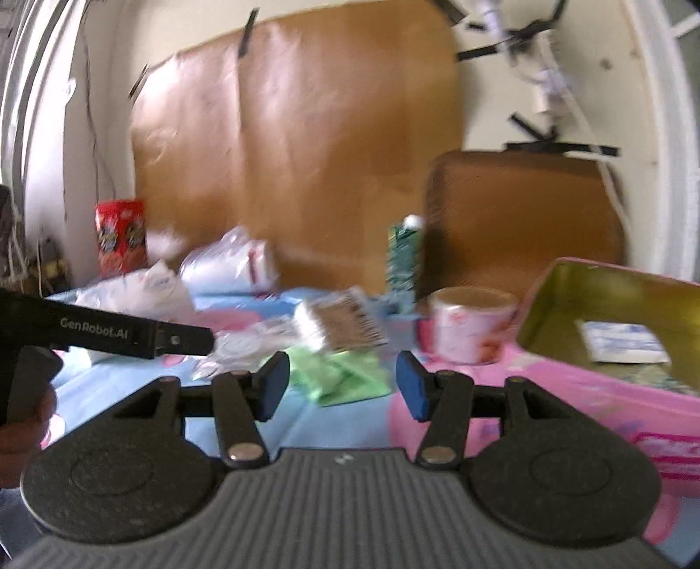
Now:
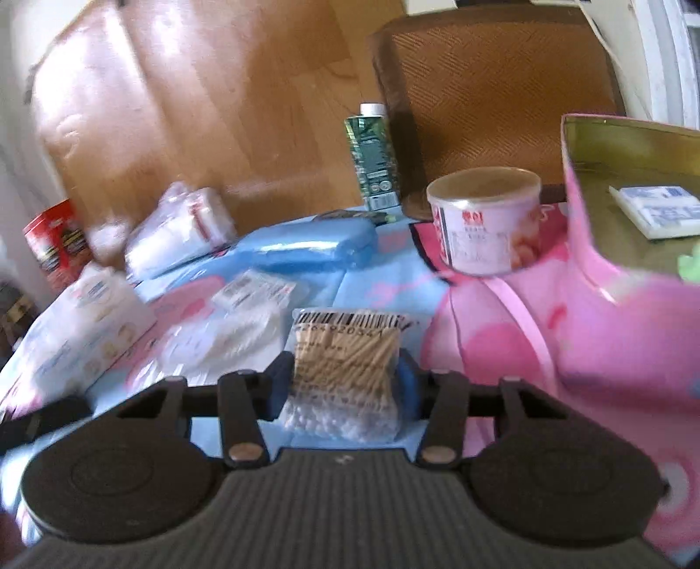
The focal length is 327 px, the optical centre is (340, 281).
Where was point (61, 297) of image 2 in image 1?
[130, 276]
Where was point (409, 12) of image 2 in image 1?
[465, 147]
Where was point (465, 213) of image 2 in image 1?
[455, 314]
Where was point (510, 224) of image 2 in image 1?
[484, 328]
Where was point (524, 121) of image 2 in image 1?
[532, 257]
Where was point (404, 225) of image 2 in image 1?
[412, 318]
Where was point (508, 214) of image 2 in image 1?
[484, 321]
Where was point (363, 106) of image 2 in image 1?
[409, 216]
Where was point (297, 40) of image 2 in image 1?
[373, 146]
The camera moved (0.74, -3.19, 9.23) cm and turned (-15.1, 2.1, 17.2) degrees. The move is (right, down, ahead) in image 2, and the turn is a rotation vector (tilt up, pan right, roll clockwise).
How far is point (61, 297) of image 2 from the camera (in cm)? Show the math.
Match in image 1: (130, 276)
Lens distortion: too large to triangulate
Depth by eye ≈ 24.0 cm
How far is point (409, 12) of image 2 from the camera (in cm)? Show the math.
Match in image 1: (465, 147)
Lens distortion: too large to triangulate
Depth by eye ≈ 32.5 cm
